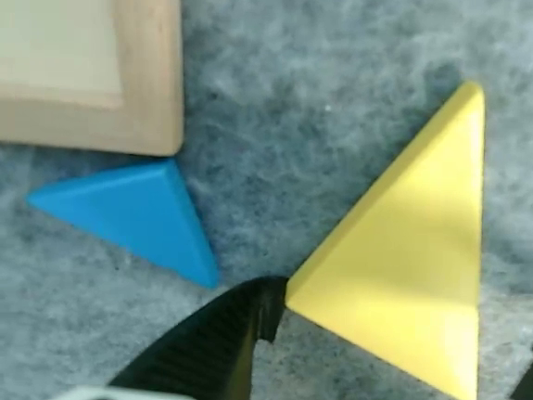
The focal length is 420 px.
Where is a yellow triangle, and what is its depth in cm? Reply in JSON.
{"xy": [390, 283], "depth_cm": 10.4}
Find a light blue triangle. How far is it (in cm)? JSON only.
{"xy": [136, 207], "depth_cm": 9.4}
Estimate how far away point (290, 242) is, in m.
0.11
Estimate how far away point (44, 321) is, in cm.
11.9
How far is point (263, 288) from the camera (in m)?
0.11
